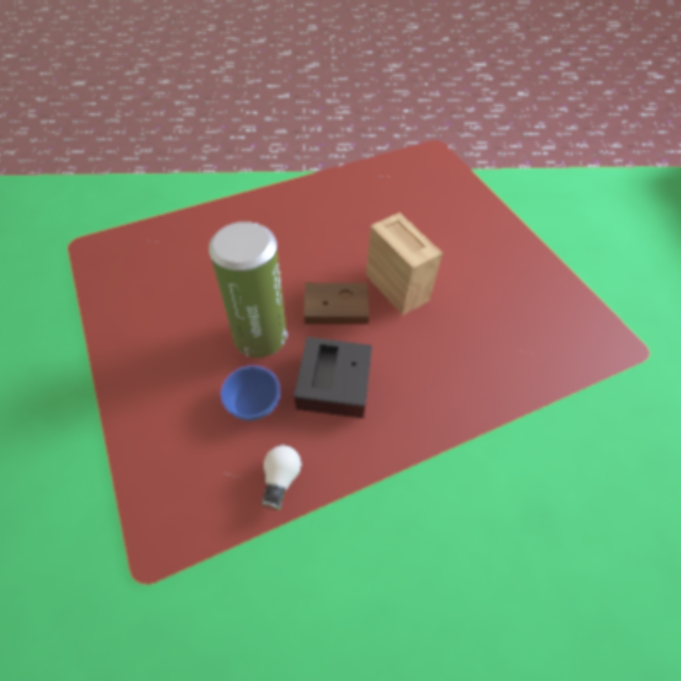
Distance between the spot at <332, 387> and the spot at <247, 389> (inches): 3.2 in
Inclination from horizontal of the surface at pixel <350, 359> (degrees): 1 deg
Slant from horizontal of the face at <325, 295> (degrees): 1 deg
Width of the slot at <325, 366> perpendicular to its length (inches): 0.7 in
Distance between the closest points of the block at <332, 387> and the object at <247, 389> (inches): 0.5 in
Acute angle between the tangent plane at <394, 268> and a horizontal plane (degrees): 90 deg
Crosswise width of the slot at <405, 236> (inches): 0.7 in
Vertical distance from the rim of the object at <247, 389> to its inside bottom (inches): 0.8 in
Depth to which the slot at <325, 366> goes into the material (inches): 0.6 in
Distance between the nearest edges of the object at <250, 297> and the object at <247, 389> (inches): 0.8 in
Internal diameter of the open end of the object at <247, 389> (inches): 1.9 in
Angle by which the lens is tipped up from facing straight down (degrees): 35 deg
